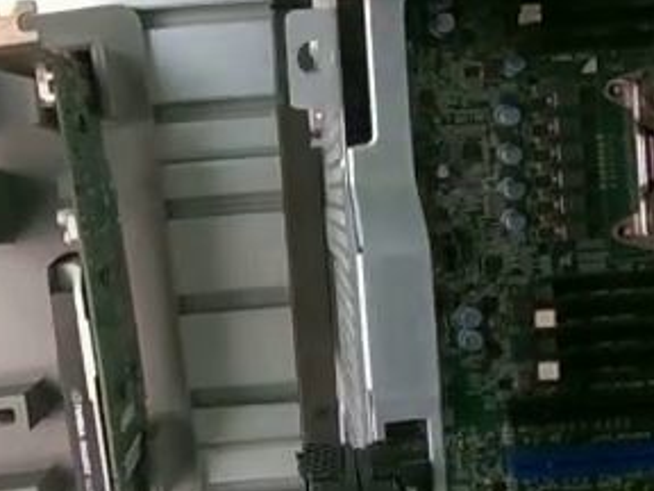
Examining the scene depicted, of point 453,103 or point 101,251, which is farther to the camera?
point 453,103

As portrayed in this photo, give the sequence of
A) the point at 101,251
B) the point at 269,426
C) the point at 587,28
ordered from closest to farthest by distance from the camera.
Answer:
the point at 101,251 < the point at 587,28 < the point at 269,426

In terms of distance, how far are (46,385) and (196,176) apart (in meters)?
0.10

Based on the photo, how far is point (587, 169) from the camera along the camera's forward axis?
1.173 ft

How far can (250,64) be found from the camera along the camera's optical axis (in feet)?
1.20

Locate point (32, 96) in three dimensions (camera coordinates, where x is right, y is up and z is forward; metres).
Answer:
(-0.119, 0.060, 0.356)

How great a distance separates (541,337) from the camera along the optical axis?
346 millimetres

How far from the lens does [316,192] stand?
0.35 m

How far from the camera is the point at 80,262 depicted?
29.5 centimetres

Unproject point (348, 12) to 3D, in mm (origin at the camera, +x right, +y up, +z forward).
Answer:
(5, 57, 218)

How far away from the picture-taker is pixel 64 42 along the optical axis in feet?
1.18

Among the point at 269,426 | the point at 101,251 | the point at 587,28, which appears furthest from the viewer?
the point at 269,426

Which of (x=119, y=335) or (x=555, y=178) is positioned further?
(x=555, y=178)

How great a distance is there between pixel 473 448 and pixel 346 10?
0.21m

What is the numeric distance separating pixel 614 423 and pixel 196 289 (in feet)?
0.58

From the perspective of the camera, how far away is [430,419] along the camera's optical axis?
0.686ft

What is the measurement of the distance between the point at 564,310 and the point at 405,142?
163mm

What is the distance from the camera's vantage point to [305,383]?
362 mm

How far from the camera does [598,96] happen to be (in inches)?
14.01

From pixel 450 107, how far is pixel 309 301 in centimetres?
9.5

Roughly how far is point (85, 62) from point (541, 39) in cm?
17.6

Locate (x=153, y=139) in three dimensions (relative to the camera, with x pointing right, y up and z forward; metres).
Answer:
(-0.072, 0.044, 0.366)
